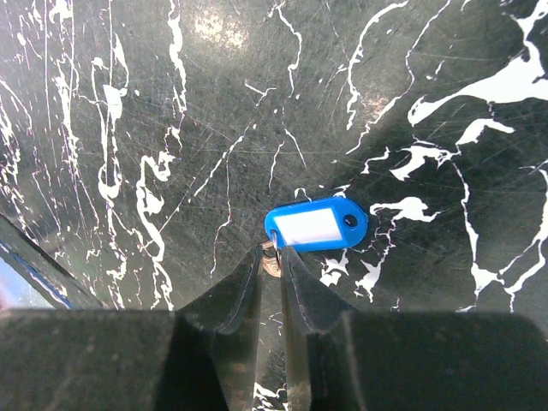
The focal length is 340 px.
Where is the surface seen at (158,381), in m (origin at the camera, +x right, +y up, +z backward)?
(-0.011, -0.016, -0.031)

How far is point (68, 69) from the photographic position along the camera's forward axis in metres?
0.188

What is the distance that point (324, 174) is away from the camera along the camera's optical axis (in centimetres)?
13.1

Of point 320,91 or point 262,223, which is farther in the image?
point 262,223

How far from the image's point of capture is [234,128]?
0.144 metres

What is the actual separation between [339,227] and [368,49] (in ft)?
0.213

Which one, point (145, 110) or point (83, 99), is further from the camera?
point (83, 99)

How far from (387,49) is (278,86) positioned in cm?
4.0

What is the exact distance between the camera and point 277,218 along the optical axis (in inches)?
5.91

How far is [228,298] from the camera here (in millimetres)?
87

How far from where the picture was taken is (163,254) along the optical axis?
9.13 inches

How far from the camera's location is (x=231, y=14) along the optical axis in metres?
0.119

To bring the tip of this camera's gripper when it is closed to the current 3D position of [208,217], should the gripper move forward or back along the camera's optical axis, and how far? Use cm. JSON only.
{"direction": "forward", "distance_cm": 3.5}

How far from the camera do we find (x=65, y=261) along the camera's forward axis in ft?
1.179

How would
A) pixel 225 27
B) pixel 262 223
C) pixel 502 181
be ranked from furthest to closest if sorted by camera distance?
pixel 262 223
pixel 225 27
pixel 502 181

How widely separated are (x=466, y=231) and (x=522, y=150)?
0.102 feet

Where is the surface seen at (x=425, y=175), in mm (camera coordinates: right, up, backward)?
(50, 11, -110)

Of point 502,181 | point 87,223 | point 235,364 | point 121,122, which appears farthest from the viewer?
point 87,223

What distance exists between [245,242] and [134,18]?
115 millimetres

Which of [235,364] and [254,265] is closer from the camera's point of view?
[235,364]

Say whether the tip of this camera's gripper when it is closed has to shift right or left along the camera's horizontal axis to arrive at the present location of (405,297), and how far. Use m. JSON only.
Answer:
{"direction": "right", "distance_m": 0.056}

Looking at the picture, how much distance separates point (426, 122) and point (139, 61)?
12.8 cm

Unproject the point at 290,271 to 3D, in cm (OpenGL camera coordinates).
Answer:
(0.5, -2.1, -11.0)

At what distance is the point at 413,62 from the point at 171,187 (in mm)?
138

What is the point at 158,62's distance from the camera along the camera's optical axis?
14.9 centimetres

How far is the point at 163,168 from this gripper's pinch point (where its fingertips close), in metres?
0.080

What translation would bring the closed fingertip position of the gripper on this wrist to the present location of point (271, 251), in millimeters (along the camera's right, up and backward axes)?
(0, -1, -19)
